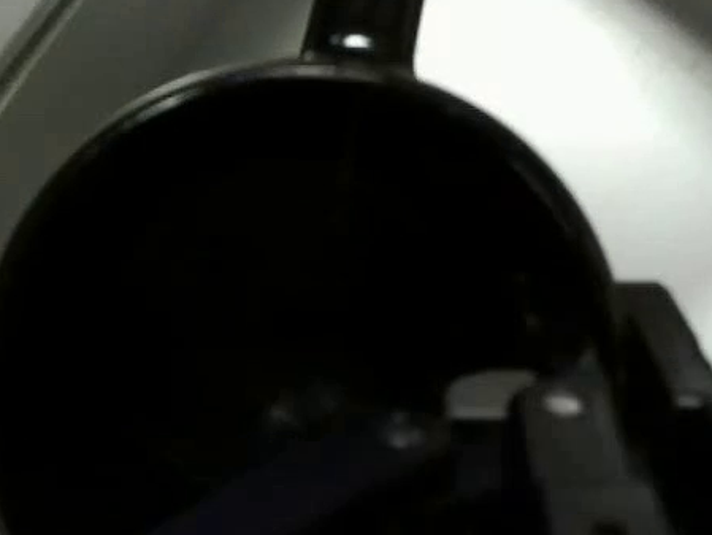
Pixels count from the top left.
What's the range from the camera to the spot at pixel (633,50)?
0.415 metres.

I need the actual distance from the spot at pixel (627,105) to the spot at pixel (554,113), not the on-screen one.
0.026 metres.

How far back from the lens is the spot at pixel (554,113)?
0.419 metres.

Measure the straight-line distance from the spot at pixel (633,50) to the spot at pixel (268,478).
0.335 metres.

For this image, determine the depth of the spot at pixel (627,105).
0.418 metres.

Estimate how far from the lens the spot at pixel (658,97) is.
0.417 metres.

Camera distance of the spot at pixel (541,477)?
0.110 metres.

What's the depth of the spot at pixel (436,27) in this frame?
0.417 metres.

